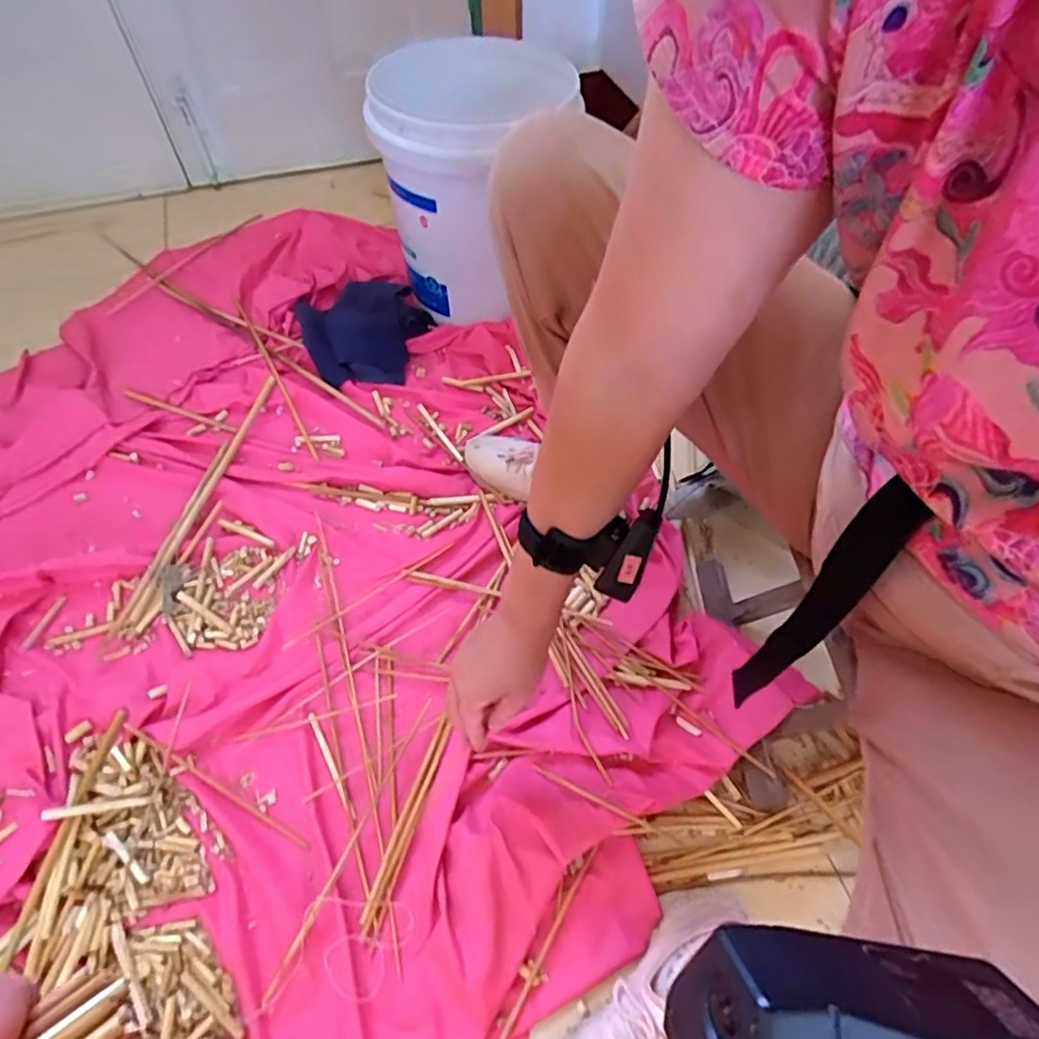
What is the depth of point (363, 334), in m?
0.917
